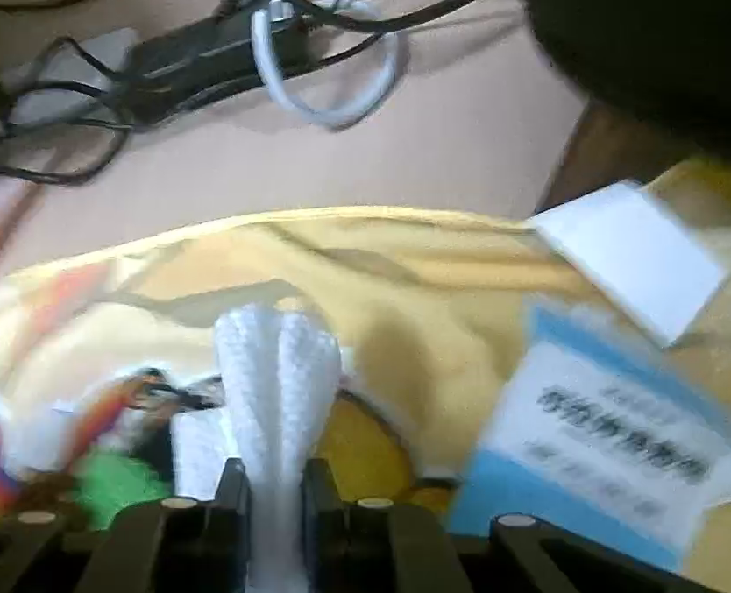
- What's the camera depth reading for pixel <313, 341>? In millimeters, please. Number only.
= 152
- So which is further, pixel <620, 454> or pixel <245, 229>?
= pixel <245, 229>
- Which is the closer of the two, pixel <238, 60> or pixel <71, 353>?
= pixel <71, 353>
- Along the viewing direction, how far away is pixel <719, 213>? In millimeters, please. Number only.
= 214
